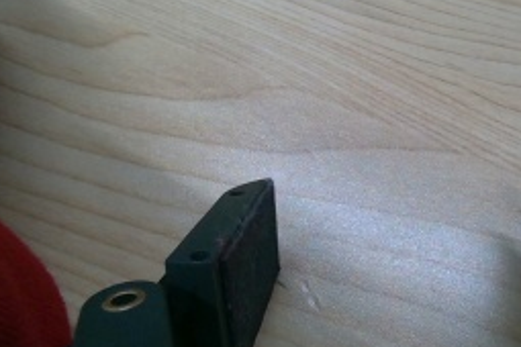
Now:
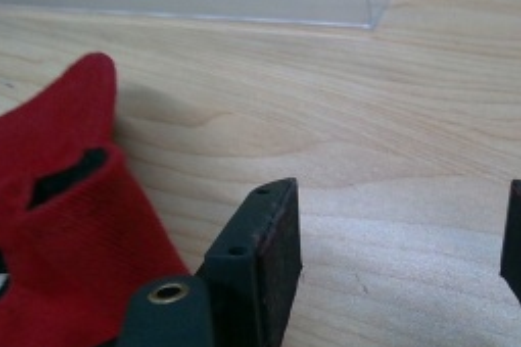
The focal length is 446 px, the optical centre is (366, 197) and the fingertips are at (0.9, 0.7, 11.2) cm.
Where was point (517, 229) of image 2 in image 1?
out of view
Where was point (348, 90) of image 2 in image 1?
[311, 23]
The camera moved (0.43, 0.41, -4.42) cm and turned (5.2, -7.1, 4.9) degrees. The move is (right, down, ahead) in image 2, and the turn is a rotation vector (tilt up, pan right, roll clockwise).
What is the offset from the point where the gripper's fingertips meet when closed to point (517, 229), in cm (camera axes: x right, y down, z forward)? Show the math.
Same point in image 1: out of view, so can't triangulate
Depth by eye ~ 9.7 cm
Right of the camera = (x - centre x) * depth / focal length = (517 - 366) * 9.7 / 446 = 3.3 cm
Down from the camera = (y - centre y) * depth / focal length = (229 - 197) * 9.7 / 446 = 0.7 cm
Offset = (right, down, depth) - fingertips = (3.3, 0.7, 9.7) - (0.9, 0.7, 11.2) = (2.4, 0.0, -1.5) cm
If I closed now, would that point be between the fingertips? maybe
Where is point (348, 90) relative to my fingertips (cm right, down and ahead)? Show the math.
Same point in image 1: (311, 23)
Lens distortion: small
Corrected for the turn = (311, 23) rotated by (-5.2, 7.1, -4.9) degrees = (355, 72)
Parallax in y = 72 - 90 = -18 px
Pixels from centre = 72 - 197 = -125 px
Depth = (focal length * move down - pixels from centre * move ahead) / parallax = (446 * 0.41 - (-125) * (-4.42)) / (-18) = (182.86 - 552.5) / (-18) = -369.64 / (-18) = 20.5 cm
Right of the camera = (x - centre x) * depth / focal length = (348 - 366) * 20.5 / 446 = -0.8 cm
Down from the camera = (y - centre y) * depth / focal length = (90 - 197) * 20.5 / 446 = -4.9 cm
Offset = (right, down, depth) - fingertips = (-0.8, -4.9, 20.5) - (0.9, 0.7, 11.2) = (-1.7, -5.6, 9.3) cm
If I closed now, would that point be between the fingertips? no
